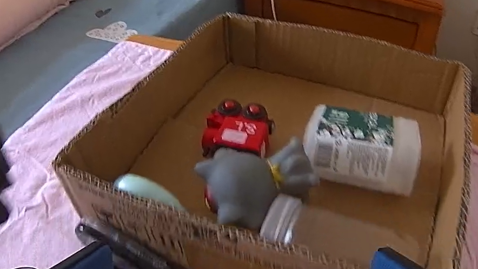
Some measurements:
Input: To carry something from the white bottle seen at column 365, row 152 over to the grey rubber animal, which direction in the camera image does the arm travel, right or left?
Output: Left
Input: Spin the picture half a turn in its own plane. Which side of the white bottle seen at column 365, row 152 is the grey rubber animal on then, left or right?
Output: Right
